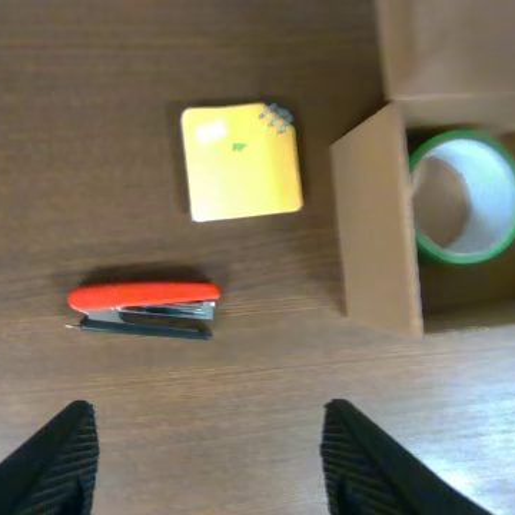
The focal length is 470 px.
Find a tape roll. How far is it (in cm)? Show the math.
Position in the image: (461, 155)
Edges: (463, 131), (475, 262)
Apparent size = sqrt((475 - 463)^2 + (262 - 131)^2) = 132 px
Physical size: about 8.8 cm
Depth = focal length * physical size / apparent size = 470 * 8.8 / 132 = 31.3 cm
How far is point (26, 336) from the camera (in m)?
0.33
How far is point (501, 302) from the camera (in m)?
0.37
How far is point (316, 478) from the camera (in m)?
0.35
